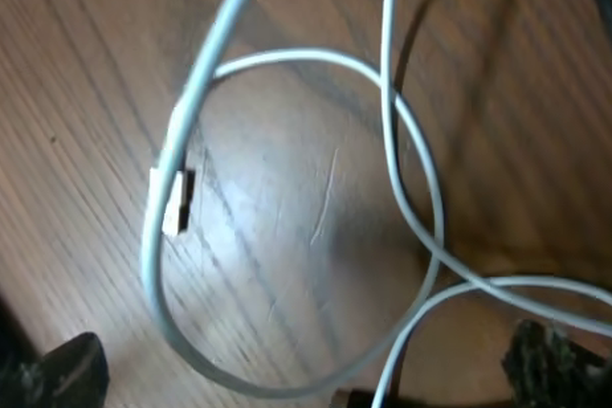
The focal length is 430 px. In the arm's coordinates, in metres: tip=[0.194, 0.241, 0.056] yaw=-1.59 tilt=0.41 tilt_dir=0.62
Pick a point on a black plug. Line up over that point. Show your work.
Black plug: pixel (347, 407)
Going straight down, the gripper lands at: (342, 292)
Offset right in the picture ≈ 0.003 m
Offset up in the picture ≈ -0.046 m
Picture right, in the arm's axes = (cos(yaw), sin(yaw)) = (cos(-1.59), sin(-1.59)) = (-0.019, -1.000)
Picture up, in the arm's axes = (-sin(yaw), cos(yaw)) = (1.000, -0.019)
Move = offset right × picture right + offset up × picture up = 0.003 × (-0.019, -1.000) + (-0.046) × (1.000, -0.019) = (-0.046, -0.002) m
Target = tip + move = (0.194, 0.241) + (-0.046, -0.002) = (0.148, 0.239) m
Distance to move = √((-0.046)² + (-0.002)²) = 0.046 m
Lined up to begin with (within 0.02 m)? 0.046 ≥ 0.02, so no
